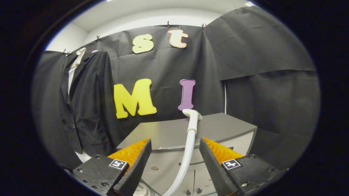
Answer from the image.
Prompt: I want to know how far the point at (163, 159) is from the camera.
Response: 0.253 meters.

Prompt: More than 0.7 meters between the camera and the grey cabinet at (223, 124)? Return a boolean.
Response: False

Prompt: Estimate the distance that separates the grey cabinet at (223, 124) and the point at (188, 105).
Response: 0.468 meters.

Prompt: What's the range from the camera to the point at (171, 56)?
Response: 0.756 meters.

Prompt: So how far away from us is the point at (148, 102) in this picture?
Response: 0.743 meters.

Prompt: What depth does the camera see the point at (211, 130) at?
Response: 0.346 meters.

